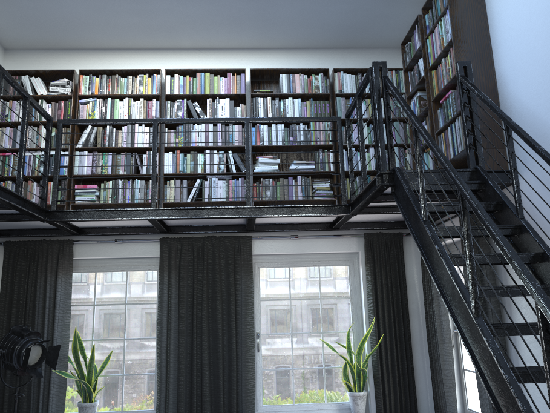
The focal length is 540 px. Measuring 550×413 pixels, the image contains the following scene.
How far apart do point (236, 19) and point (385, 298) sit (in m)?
3.21

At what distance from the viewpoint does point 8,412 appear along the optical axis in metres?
5.06

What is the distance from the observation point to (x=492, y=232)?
2.22 meters

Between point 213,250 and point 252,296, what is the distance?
1.98ft

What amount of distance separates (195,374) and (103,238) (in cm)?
165

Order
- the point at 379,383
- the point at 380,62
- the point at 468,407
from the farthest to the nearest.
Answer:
1. the point at 379,383
2. the point at 468,407
3. the point at 380,62

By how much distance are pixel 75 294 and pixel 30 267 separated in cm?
52

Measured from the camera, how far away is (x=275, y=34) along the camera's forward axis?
5.70 m

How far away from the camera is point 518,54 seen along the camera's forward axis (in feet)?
11.8

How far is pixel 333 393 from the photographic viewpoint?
5503 millimetres

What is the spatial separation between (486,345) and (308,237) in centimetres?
329

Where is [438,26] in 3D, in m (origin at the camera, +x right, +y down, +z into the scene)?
(1.32, -1.45, 4.28)

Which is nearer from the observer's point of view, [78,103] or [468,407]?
[468,407]

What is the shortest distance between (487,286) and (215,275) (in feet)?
10.5

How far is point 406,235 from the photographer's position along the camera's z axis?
18.4 ft

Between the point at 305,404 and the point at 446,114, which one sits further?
the point at 305,404

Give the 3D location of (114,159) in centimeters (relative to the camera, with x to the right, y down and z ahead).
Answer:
(-164, -48, 542)

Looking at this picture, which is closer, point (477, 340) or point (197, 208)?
point (477, 340)

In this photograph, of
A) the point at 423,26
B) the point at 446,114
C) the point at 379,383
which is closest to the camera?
the point at 446,114

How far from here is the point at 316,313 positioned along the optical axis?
18.5 feet

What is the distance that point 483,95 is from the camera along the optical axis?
3.50m

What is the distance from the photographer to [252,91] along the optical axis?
19.4 ft

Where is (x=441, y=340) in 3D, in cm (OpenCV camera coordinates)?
(151, 120, 494)
